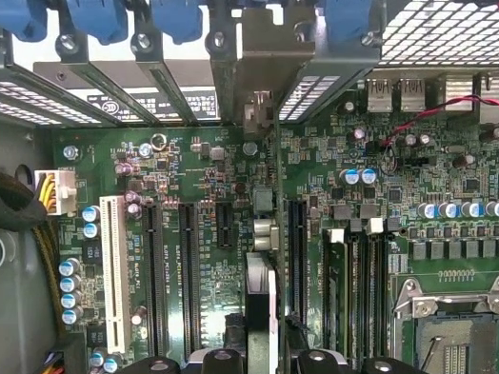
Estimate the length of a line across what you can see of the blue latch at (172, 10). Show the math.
True size ~ 1.2 cm
Opposite edges: (151, 11), (200, 9)
Apparent size = sqrt((200 - 151)**2 + (11 - 9)**2) = 49 px
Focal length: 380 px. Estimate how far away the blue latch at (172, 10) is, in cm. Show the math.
Distance from the camera = focal length * true size / apparent size = 380 * 1.2 / 49 = 9.3 cm
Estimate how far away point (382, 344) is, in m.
0.22
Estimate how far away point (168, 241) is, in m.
0.21
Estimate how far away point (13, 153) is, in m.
0.18
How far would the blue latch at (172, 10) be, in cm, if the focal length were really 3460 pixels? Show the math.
Distance from the camera = focal length * true size / apparent size = 3460 * 1.2 / 49 = 84.7 cm
